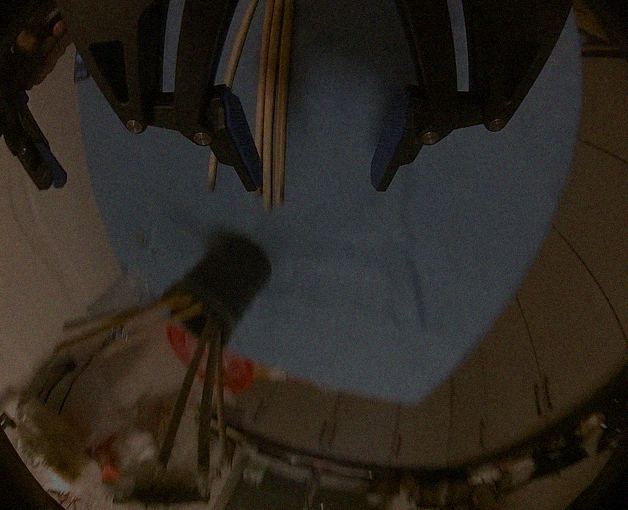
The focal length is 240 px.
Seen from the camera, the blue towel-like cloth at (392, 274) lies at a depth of 228 millimetres.
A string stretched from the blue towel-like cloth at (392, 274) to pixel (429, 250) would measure 46 millimetres.
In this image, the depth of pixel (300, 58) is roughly 144 millimetres.
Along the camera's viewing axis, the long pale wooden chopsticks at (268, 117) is 176 millimetres out.
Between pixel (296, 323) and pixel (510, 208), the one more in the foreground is pixel (510, 208).
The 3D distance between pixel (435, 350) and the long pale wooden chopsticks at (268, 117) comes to 323 millimetres.
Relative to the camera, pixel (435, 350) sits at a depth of 268 millimetres.
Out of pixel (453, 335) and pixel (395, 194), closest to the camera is pixel (395, 194).
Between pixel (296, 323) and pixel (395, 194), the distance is 215 millimetres.
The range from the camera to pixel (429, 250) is 201 millimetres.
